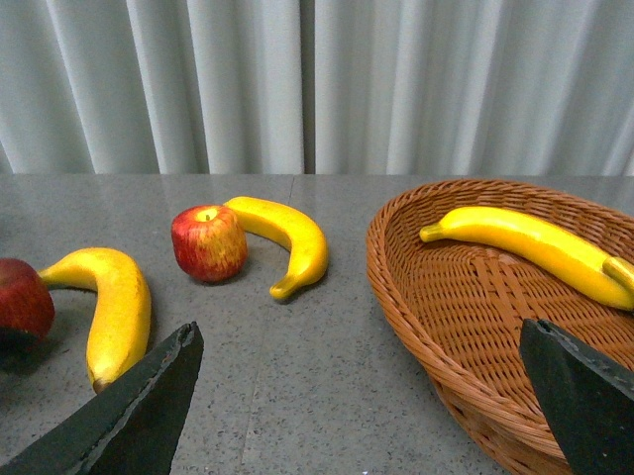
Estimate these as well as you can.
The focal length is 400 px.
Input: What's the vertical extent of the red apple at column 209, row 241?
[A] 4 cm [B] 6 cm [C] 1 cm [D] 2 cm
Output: [B] 6 cm
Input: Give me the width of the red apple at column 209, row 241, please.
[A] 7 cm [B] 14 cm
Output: [A] 7 cm
